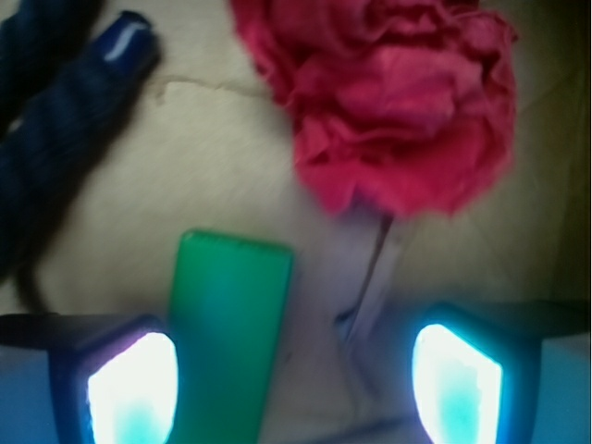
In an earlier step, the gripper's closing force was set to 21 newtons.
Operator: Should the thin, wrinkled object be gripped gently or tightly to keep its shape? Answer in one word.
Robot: Gently
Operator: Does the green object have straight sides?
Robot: Yes, it does.
Operator: So how far away from us is point (352,380) in this picture (millimeters)?
Robot: It's roughly 92 mm from the lens.
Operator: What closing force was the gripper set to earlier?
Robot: It was set to 21 newtons.
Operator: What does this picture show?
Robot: A green block, a crumpled red object and a dark rope-like item with a shiny blue end lie on a pale brown surface, with bright lights at the gripper's fingers.
Operator: How far from the red flower near (388,103) is the green block near (227,334) (millimeters)?
Robot: Roughly 68 mm in a straight line.
Operator: depth check: the red flower near (388,103) vs the green block near (227,334), which is farther
Robot: The green block.
Operator: How far does point (191,155) lie from the point of view of this shot (millimeters)?
Robot: Approximately 88 mm.
